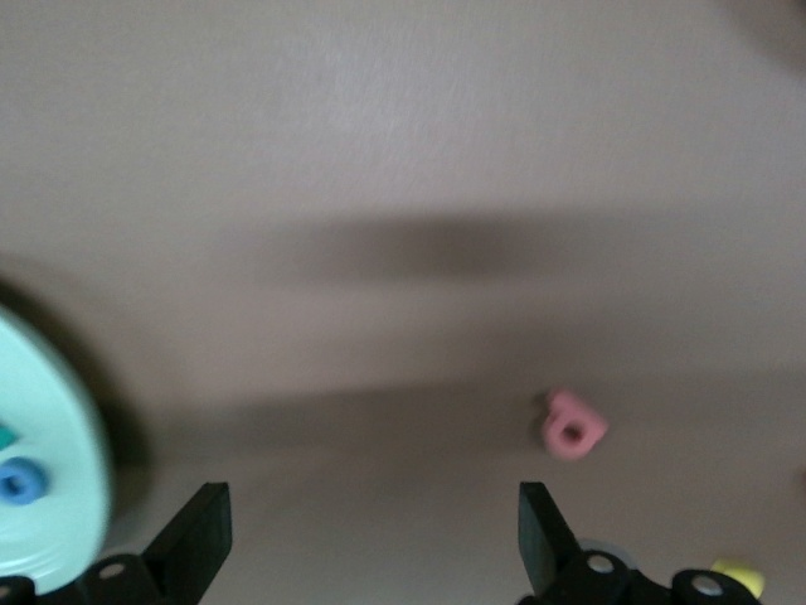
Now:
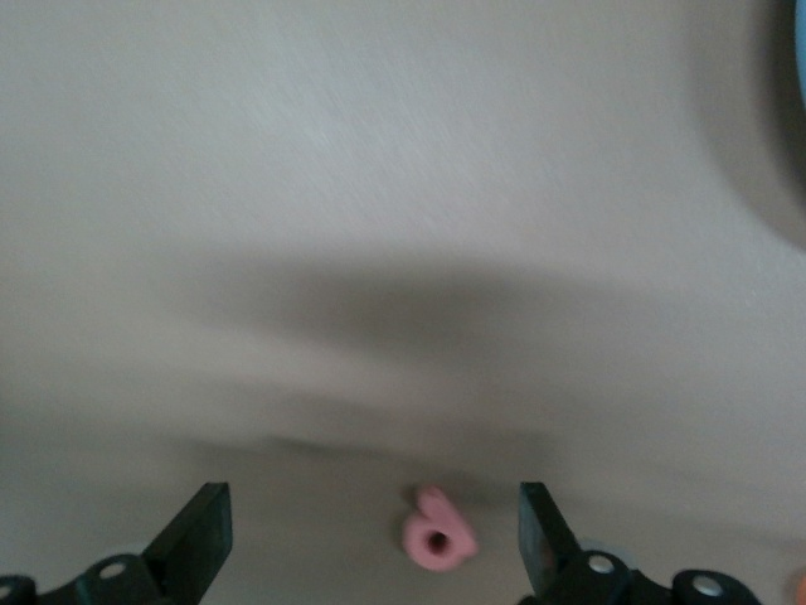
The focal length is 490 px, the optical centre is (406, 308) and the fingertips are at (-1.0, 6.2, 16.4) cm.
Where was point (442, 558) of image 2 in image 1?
[579, 447]
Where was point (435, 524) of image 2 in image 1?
[568, 420]
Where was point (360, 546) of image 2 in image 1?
[507, 454]
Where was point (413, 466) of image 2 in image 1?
[538, 376]
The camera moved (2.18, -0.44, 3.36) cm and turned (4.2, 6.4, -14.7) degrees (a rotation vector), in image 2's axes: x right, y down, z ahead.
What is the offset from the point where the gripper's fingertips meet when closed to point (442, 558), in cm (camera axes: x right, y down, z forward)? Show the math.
Match in image 1: (579, 447)
Lens distortion: small
Corrected for the turn = (579, 447) rotated by (-4.2, -6.4, 14.7) degrees = (479, 515)
Parallax in y = 515 - 558 = -43 px
Pixels from centre = 515 - 308 = 207 px
Depth = (focal length * move down - pixels from centre * move ahead) / parallax = (490 * (-0.44) - 207 * 3.36) / (-43) = (-215.6 - 695.52) / (-43) = -911.12 / (-43) = 21.2 cm
Right of the camera ~ 1.6 cm
Down from the camera ~ 11.0 cm
From the fingertips = (right, down, depth) - fingertips = (1.6, 11.0, 21.2) - (-1.0, 6.2, 16.4) = (2.6, 4.8, 4.8) cm
Between the fingers? no
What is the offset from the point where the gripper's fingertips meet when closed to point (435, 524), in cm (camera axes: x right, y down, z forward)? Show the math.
Match in image 1: (568, 420)
Lens distortion: small
Corrected for the turn = (568, 420) rotated by (-4.2, -6.4, 14.7) degrees = (475, 485)
Parallax in x = 475 - 435 = 40 px
Pixels from centre = 475 - 406 = 69 px
Depth = (focal length * move right - pixels from centre * move ahead) / parallax = (490 * 2.18 - 69 * 3.36) / 40 = (1068.2 - 231.84) / 40 = 836.36 / 40 = 20.9 cm
Right of the camera = (x - centre x) * depth / focal length = (435 - 406) * 20.9 / 490 = 1.2 cm
Down from the camera = (y - centre y) * depth / focal length = (524 - 308) * 20.9 / 490 = 9.2 cm
From the fingertips = (right, down, depth) - fingertips = (1.2, 9.2, 20.9) - (-1.0, 6.2, 16.4) = (2.2, 3.0, 4.5) cm
Between the fingers? no
